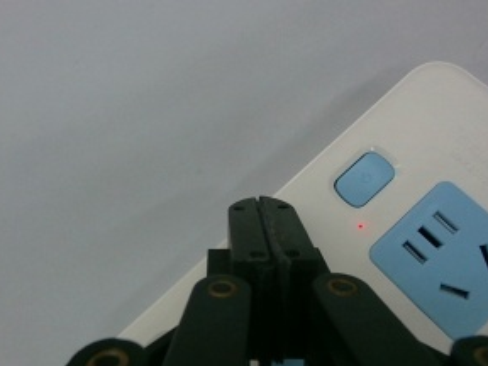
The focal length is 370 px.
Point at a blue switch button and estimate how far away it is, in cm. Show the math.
Pixel: (363, 177)
Opposite edges: (343, 199), (385, 157)
Size in pixels = √((385 - 343)² + (199 - 157)²) = 59 px
Real size ≈ 1.9 cm
Distance = focal length × real size / size in pixels = 370 × 1.9 / 59 = 11.9 cm
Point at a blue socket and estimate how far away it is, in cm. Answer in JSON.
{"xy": [454, 258], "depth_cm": 10.6}
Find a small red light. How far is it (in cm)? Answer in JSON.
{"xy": [360, 226], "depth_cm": 11.1}
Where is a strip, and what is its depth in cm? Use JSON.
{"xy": [461, 170], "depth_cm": 11.2}
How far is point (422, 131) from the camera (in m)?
0.117
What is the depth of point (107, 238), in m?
0.151
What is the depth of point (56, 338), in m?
0.143
